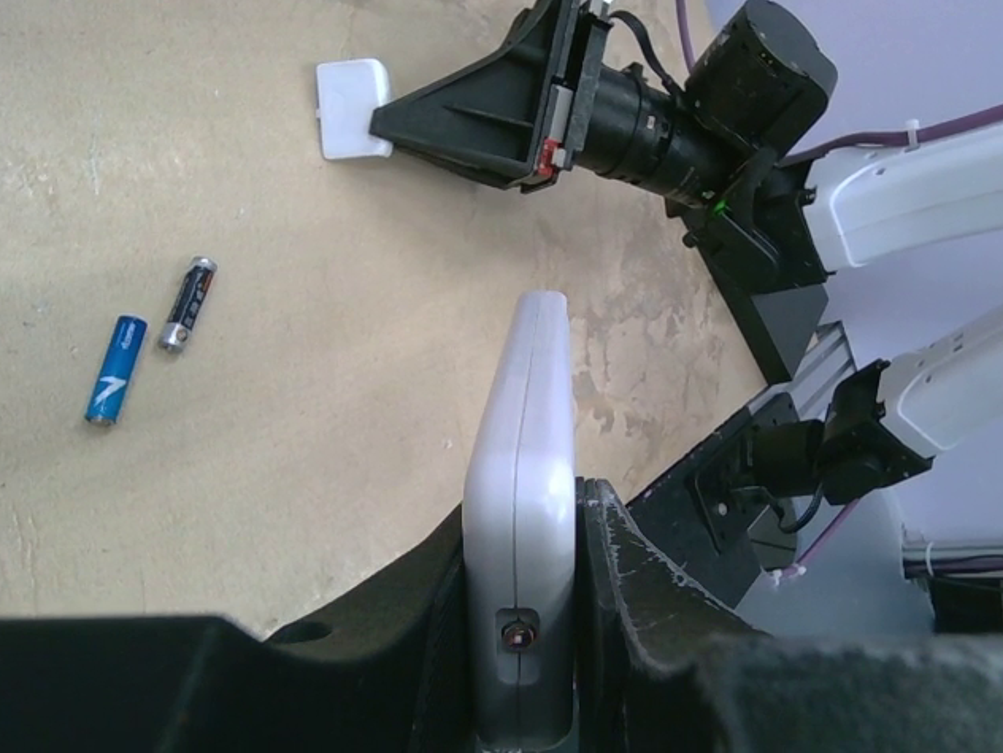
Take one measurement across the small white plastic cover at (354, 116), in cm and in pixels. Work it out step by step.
True size ≈ 4.9 cm
Opposite edges: (352, 61), (356, 156)
Apparent size = √((356 − 352)² + (156 − 61)²) = 95 px
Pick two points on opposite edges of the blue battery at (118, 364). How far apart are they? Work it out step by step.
True size ≈ 4.4 cm
Opposite edges: (98, 425), (134, 316)
Apparent size = √((134 − 98)² + (425 − 316)²) = 115 px
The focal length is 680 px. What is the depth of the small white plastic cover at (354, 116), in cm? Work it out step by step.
Depth = focal length × true size ÷ apparent size = 680 × 4.9 ÷ 95 = 35.1 cm
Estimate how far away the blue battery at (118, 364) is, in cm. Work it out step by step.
Depth = focal length × true size ÷ apparent size = 680 × 4.4 ÷ 115 = 26.0 cm
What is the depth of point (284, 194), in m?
0.333
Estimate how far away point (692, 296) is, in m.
0.594
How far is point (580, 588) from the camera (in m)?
0.103
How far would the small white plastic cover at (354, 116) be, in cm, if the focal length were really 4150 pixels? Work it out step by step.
Depth = focal length × true size ÷ apparent size = 4150 × 4.9 ÷ 95 = 214.1 cm
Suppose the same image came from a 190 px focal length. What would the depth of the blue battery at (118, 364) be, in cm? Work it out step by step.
Depth = focal length × true size ÷ apparent size = 190 × 4.4 ÷ 115 = 7.3 cm
